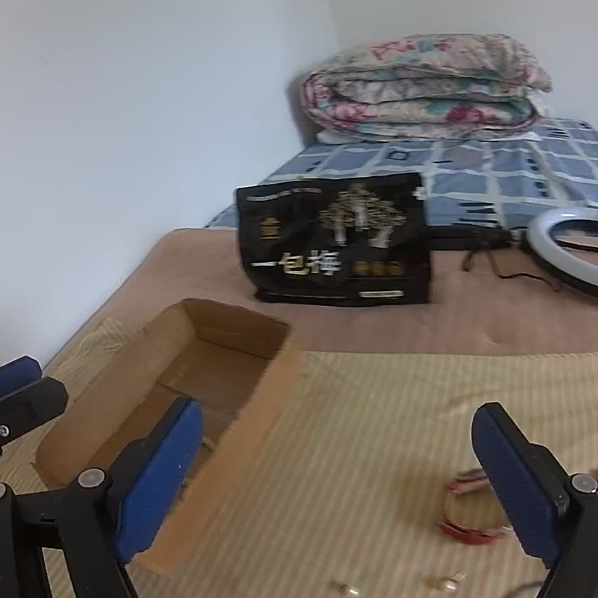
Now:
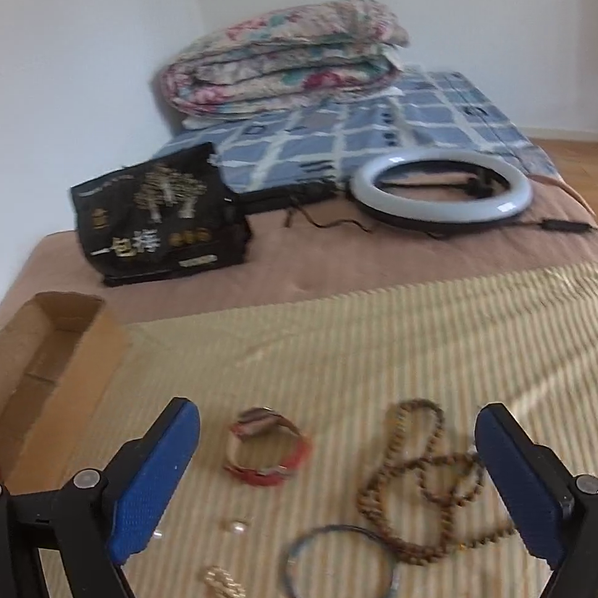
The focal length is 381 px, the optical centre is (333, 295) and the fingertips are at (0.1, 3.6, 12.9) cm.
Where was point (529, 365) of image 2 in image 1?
out of view
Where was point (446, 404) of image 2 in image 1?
out of view
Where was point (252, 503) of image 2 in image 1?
[464, 561]
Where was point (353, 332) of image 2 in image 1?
[553, 394]
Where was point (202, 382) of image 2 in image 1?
[401, 431]
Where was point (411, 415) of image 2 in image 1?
out of view
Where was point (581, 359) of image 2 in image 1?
out of view
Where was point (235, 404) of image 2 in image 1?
[442, 459]
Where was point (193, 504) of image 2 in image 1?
[397, 560]
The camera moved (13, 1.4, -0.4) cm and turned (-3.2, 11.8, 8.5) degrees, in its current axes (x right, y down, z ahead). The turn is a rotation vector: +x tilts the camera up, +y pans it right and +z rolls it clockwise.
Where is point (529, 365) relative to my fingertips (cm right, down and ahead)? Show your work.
Same point in image 1: out of view, so can't triangulate
Estimated depth ≈ 28.1 cm
Right of the camera ≈ 16.2 cm
Down from the camera ≈ 5.7 cm
Offset = (right, down, depth) - fingertips = (16.2, 5.7, 28.1) - (0.1, 3.6, 12.9) = (16.1, 2.1, 15.2) cm
Between the fingers? no
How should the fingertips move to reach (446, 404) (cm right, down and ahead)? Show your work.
Same point in image 1: out of view, so can't triangulate
Estimated depth ≈ 27.3 cm
Right of the camera ≈ 8.7 cm
Down from the camera ≈ 8.3 cm
Offset = (right, down, depth) - fingertips = (8.7, 8.3, 27.3) - (0.1, 3.6, 12.9) = (8.6, 4.7, 14.4) cm
Between the fingers? no
